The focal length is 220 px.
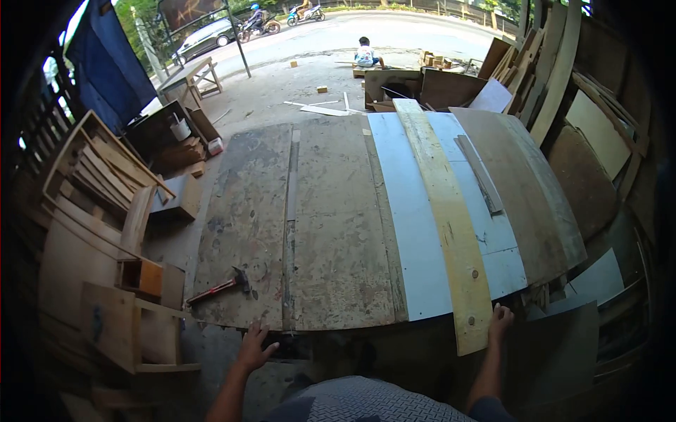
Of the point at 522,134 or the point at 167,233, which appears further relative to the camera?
the point at 167,233

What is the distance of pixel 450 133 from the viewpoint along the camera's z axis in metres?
0.906

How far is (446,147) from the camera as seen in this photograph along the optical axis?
0.850m

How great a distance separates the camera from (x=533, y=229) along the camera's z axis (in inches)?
26.01

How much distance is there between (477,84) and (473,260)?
85.09 inches

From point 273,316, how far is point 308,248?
245 millimetres

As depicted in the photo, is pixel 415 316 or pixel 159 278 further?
pixel 159 278

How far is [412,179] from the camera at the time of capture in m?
0.797

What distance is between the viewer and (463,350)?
1.563 feet

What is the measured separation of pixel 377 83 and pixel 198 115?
1874mm

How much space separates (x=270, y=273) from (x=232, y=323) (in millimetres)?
211

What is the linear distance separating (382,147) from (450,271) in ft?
1.845

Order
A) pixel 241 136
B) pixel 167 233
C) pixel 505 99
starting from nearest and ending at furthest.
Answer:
pixel 241 136
pixel 505 99
pixel 167 233

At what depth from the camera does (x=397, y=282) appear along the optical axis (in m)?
0.623

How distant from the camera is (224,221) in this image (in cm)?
76.0

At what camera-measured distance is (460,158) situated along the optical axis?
0.814 meters

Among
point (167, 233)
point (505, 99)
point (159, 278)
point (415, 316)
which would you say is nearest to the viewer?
point (415, 316)

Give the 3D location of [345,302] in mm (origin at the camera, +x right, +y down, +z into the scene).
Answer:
(24, 253, 597)

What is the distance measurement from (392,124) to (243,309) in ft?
3.237

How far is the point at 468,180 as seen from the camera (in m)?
0.754

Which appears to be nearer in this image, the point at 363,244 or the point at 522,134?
the point at 363,244

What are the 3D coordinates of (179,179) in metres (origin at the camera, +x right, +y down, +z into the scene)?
(-1.535, -0.337, 1.715)

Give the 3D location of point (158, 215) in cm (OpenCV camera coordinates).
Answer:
(-178.6, 1.6, 165.0)
